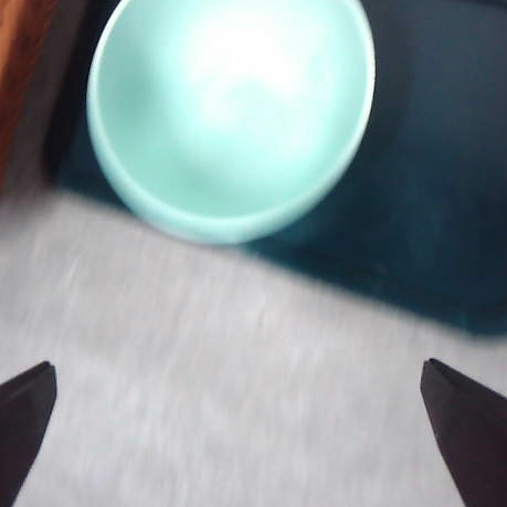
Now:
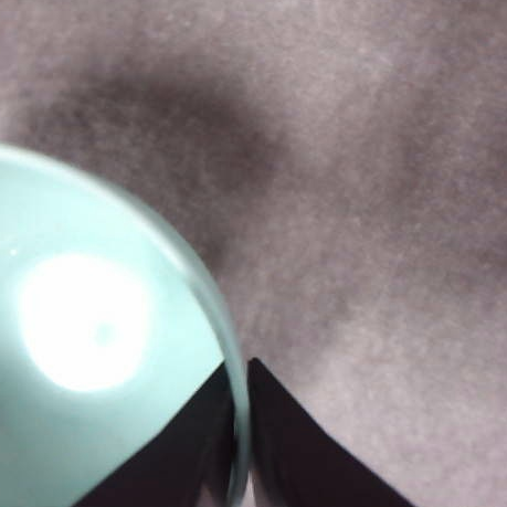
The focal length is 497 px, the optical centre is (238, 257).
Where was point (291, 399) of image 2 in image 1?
on the gripper
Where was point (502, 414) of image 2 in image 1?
out of view
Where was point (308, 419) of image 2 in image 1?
on the gripper
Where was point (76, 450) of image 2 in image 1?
out of view
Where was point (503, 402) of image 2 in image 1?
out of view
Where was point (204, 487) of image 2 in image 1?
on the gripper
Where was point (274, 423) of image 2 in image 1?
on the gripper
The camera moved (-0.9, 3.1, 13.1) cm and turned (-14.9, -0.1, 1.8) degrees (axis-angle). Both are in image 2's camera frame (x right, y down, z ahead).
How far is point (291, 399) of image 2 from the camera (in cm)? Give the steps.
Same point in image 1: it moves with the camera, so can't triangulate
Depth ≈ 9.9 cm
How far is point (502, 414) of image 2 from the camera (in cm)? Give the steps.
Same point in image 1: out of view, so can't triangulate
Depth ≈ 14.1 cm
